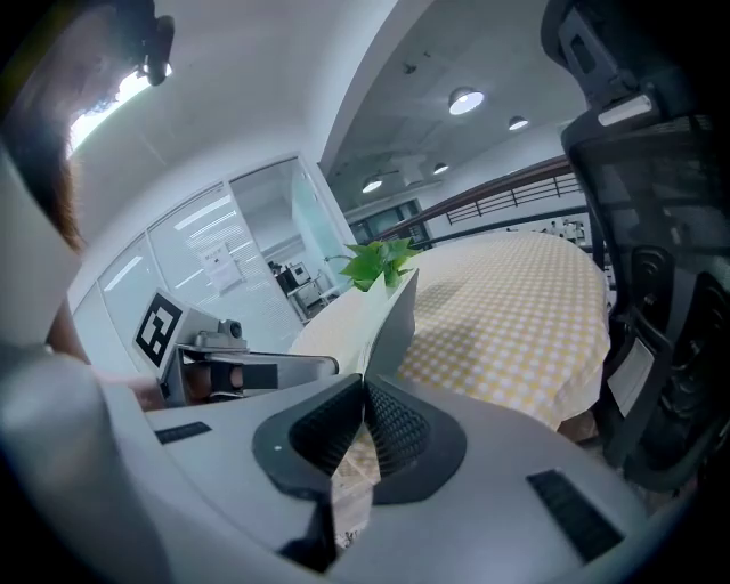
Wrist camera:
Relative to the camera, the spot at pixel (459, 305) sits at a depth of 33.9 cm.
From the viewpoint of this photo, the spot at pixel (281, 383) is 11.6 cm away.
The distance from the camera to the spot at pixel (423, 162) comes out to 445.6 cm.
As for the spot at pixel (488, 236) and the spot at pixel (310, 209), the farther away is the spot at pixel (310, 209).
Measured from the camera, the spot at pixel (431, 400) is 7.0 cm away.
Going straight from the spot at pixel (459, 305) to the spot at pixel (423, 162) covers 598.1 cm.
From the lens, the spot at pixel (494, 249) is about 49.7 cm away.
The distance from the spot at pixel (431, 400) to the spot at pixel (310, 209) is 262.2 cm.
